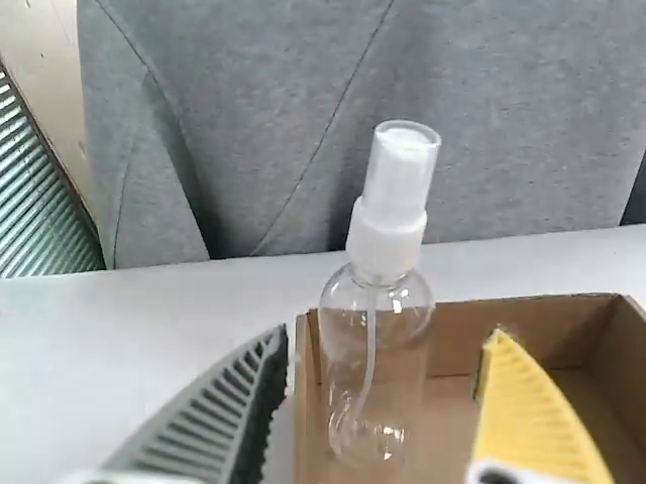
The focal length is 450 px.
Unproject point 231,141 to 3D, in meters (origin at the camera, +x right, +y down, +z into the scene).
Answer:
(-0.056, -0.062, 0.277)

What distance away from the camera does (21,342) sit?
0.27 m

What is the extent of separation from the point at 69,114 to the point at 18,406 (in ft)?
2.31

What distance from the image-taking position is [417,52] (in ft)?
0.81

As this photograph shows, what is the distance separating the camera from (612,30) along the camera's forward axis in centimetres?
25.1

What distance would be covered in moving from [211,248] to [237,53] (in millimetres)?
143

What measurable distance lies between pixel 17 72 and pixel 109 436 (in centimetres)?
67.0

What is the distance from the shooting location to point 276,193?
298mm

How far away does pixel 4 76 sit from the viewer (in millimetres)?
654

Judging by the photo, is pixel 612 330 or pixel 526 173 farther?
pixel 526 173

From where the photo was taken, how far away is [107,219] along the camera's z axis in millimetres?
300

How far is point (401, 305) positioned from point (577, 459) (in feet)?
0.26

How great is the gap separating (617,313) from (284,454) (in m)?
0.16

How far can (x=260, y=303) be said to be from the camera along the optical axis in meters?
0.29

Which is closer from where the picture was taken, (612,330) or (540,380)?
(540,380)

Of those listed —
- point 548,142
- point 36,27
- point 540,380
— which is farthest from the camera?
point 36,27

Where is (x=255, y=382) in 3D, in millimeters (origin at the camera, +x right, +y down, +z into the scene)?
(-14, 29, 96)

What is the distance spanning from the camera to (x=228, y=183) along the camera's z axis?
0.971 feet

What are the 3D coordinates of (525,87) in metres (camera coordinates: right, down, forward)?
(0.117, -0.091, 0.265)

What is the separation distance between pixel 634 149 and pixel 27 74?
0.79m

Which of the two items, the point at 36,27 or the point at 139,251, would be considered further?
the point at 36,27

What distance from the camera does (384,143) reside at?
0.12 meters

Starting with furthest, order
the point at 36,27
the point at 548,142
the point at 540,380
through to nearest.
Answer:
1. the point at 36,27
2. the point at 548,142
3. the point at 540,380
